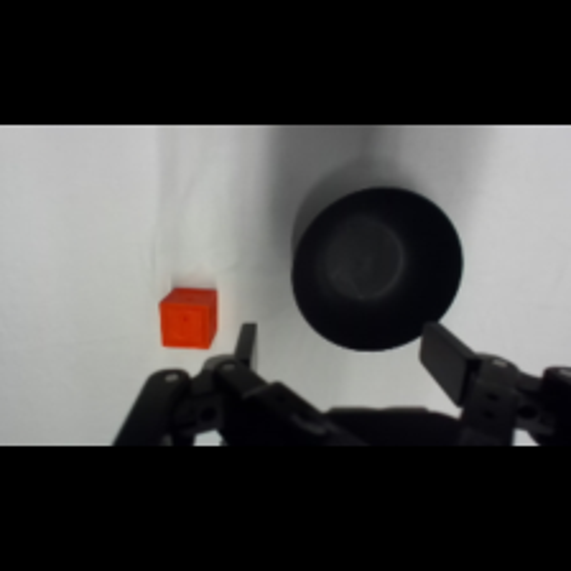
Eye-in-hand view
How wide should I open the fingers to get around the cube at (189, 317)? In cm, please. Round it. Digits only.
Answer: 6
